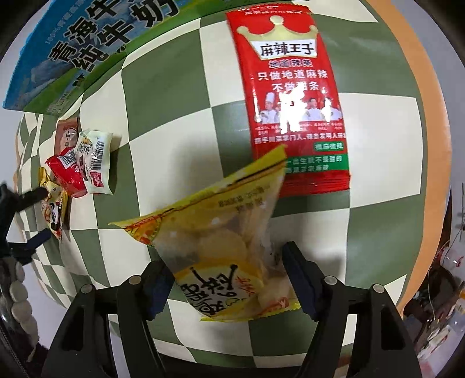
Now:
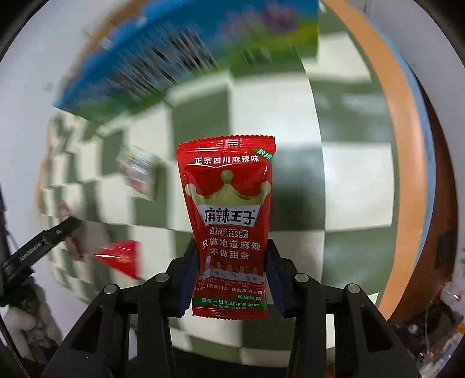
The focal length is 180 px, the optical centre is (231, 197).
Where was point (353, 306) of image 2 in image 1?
on the gripper
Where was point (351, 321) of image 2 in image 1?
on the gripper
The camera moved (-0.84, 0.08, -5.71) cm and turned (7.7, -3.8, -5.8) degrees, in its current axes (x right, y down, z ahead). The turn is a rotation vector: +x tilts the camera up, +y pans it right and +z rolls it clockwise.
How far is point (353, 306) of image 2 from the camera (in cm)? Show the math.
Match in image 1: it moves with the camera, so can't triangulate
Depth ≈ 5.0 cm
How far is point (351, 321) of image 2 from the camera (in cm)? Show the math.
Match in image 1: it moves with the camera, so can't triangulate
Depth ≈ 4.4 cm
